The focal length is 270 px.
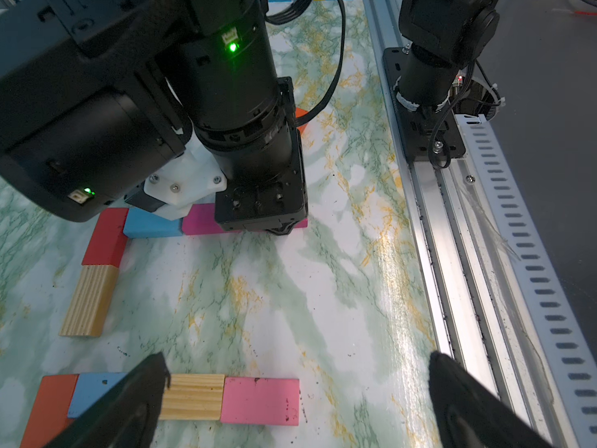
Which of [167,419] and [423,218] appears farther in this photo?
[423,218]

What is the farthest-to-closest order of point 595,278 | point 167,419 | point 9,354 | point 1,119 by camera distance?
1. point 595,278
2. point 9,354
3. point 167,419
4. point 1,119

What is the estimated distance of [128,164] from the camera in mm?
121

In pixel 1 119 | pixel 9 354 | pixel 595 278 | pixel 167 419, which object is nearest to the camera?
pixel 1 119

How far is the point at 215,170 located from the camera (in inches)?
8.07

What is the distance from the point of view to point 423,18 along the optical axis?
0.277 meters

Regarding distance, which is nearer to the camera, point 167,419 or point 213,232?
point 167,419

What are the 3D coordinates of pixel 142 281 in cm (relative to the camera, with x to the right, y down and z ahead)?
(-15.7, 5.3, 27.1)

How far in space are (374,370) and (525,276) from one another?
0.174m

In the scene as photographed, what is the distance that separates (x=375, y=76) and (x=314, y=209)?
23.3 centimetres

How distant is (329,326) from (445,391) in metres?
0.173

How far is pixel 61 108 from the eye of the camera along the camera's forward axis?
9.6cm

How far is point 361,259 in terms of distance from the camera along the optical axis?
283 mm

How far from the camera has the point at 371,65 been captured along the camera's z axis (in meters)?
0.414

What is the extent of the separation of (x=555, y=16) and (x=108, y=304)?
772 millimetres

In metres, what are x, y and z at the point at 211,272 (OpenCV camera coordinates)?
(-0.088, 0.045, 0.276)

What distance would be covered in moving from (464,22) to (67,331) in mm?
444

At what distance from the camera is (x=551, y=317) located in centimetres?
25.9

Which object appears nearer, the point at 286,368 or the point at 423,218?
the point at 286,368

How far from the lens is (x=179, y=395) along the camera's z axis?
21.9 cm

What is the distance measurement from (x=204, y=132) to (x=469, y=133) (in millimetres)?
342

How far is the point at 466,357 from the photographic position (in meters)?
0.246

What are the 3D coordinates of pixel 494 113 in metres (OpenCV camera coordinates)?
(0.260, -0.138, 0.368)
